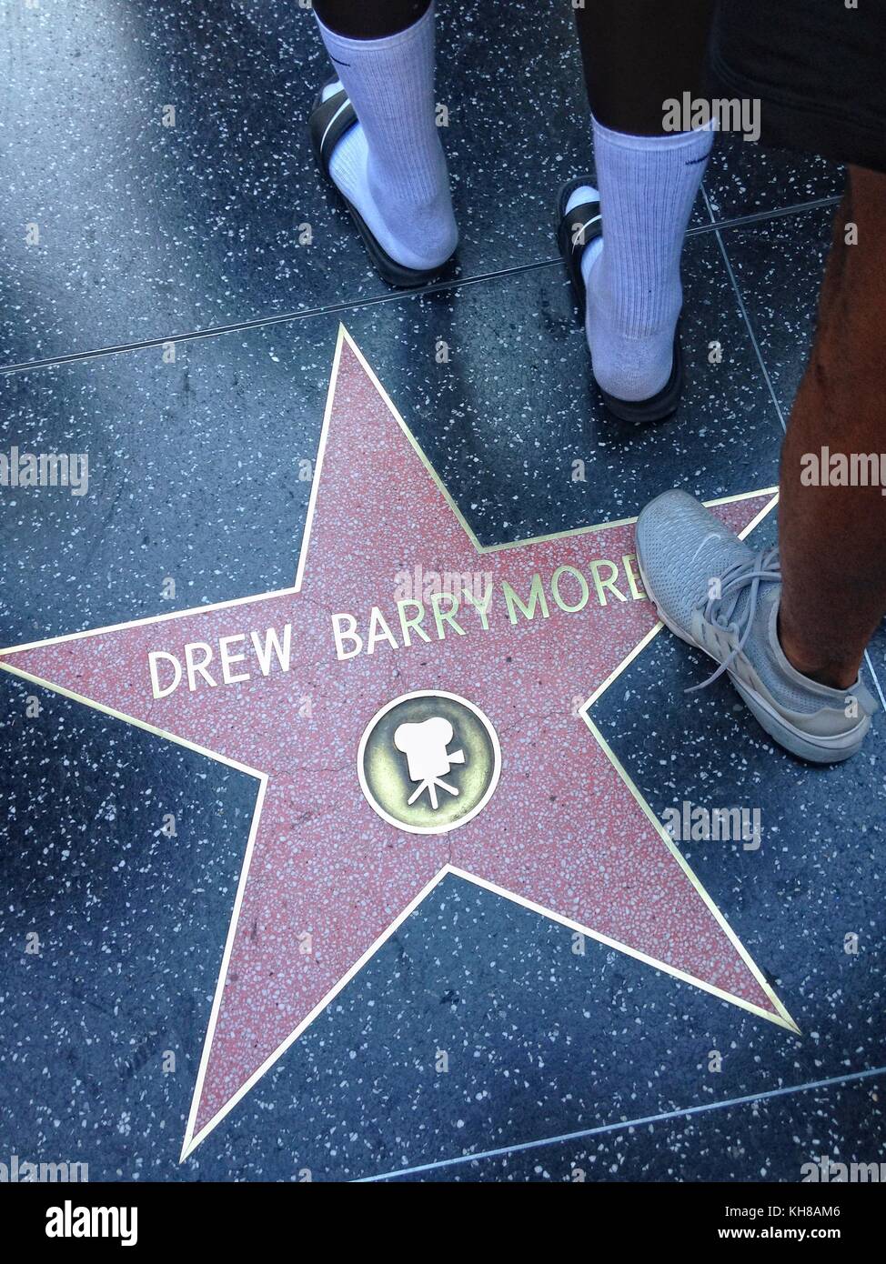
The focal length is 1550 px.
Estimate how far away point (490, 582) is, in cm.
151.9
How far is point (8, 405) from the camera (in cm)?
161.4
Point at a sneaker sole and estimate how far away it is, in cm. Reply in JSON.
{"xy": [768, 710], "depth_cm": 141.9}
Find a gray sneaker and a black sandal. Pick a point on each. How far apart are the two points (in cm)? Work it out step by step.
Gray sneaker: at (740, 627), depth ≈ 141.5 cm
Black sandal: at (573, 252), depth ≈ 160.5 cm
Offset in the image plane ≈ 41.2 cm
Depth offset = 160.5 - 141.5 = 19.0 cm
Distance = √(offset in the image plane² + depth offset²) = √(41.2² + 19.0²) = 45.4 cm
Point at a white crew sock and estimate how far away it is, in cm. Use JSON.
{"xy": [639, 253], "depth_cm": 135.9}
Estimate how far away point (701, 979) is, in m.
1.389
